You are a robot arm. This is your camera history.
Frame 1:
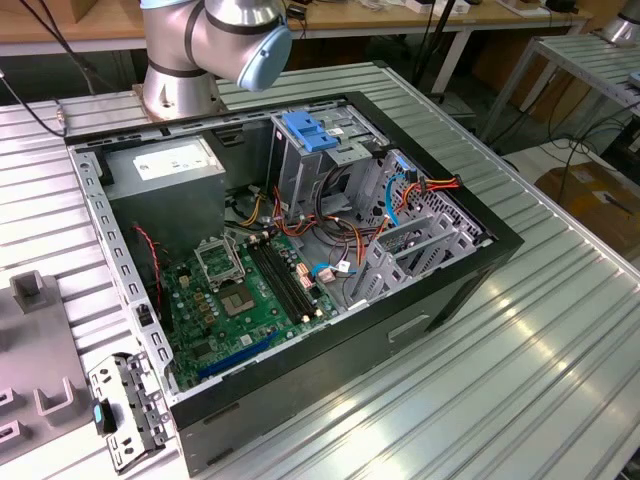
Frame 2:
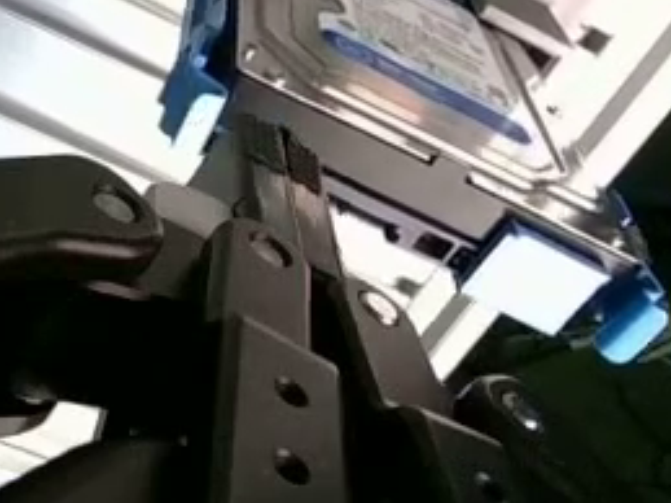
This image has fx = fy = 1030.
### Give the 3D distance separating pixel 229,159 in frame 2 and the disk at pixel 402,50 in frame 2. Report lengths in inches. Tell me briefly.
About 4.5 inches, straight-line.

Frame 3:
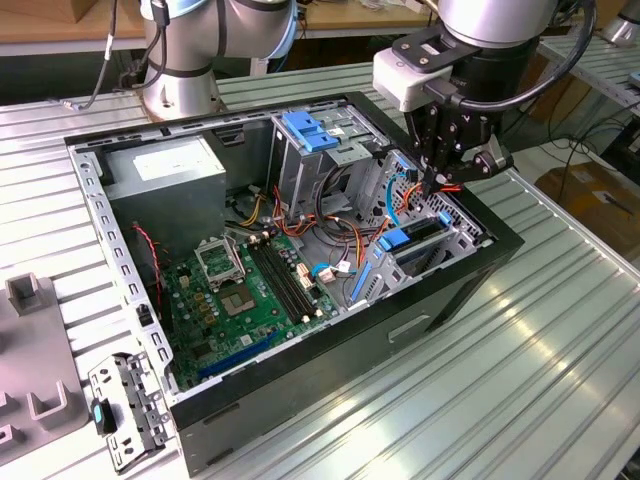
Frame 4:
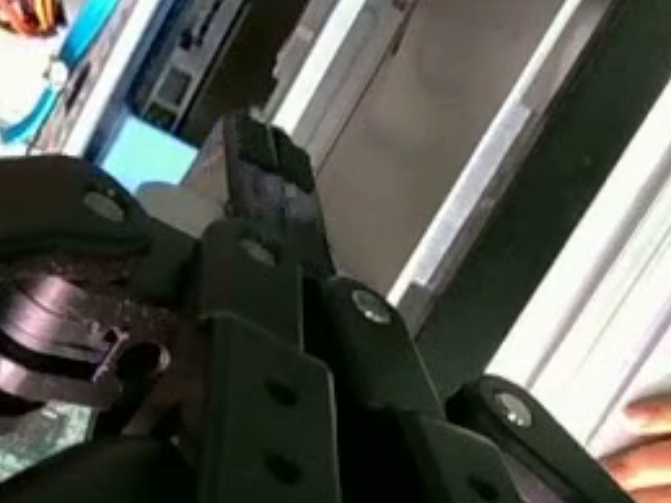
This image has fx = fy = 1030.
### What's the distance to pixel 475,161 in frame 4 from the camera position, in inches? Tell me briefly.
I'd estimate 9.1 inches.

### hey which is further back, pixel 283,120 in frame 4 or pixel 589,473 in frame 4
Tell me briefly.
That would be pixel 283,120 in frame 4.

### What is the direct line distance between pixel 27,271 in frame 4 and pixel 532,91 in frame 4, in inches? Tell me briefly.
About 5.9 inches.

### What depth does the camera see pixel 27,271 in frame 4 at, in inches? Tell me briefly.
It's 4.0 inches away.

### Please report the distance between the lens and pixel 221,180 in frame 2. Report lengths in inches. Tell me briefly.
Somewhere near 6.1 inches.

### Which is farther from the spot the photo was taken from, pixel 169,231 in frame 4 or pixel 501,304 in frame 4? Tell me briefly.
Looks like pixel 501,304 in frame 4.

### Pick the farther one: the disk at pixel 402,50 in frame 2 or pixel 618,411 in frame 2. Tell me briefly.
Looks like pixel 618,411 in frame 2.

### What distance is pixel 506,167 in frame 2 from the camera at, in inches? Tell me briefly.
That's 9.2 inches.

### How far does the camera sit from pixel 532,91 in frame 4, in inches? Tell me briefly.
It's 9.0 inches away.

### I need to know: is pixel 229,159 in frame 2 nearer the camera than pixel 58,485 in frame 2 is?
No.

